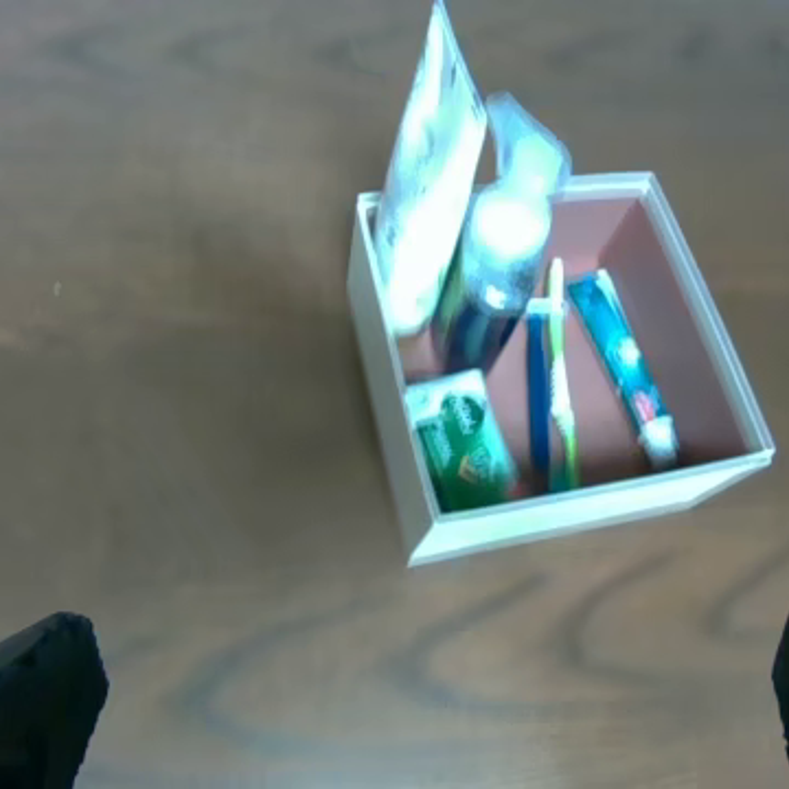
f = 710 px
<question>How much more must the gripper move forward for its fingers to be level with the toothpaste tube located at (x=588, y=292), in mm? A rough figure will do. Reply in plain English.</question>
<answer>It's 411 mm.</answer>
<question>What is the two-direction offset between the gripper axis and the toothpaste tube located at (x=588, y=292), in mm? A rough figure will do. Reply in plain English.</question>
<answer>Shift 117 mm to the right and 82 mm down.</answer>
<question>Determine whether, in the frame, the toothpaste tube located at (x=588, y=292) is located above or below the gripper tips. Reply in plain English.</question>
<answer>In the frame, the toothpaste tube located at (x=588, y=292) is above the gripper tips.</answer>
